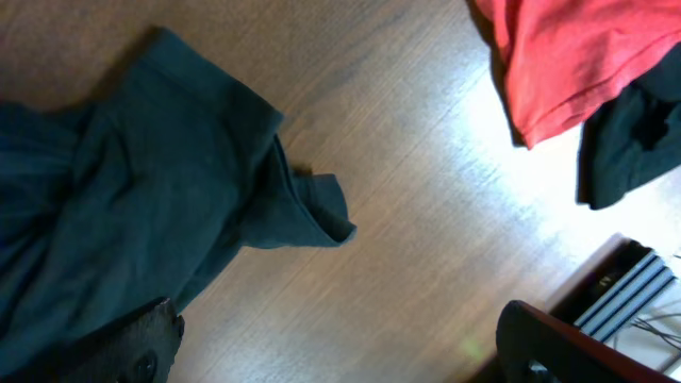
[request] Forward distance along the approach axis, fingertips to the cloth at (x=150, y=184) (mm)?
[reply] 107 mm
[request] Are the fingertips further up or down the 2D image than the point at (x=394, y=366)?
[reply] up
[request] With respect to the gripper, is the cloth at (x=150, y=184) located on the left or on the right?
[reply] left
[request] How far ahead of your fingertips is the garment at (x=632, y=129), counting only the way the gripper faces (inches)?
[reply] 8.4 in
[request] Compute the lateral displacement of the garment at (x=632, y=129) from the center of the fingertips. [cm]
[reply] right by 24.6 cm
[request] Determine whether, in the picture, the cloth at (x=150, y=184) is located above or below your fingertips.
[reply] above
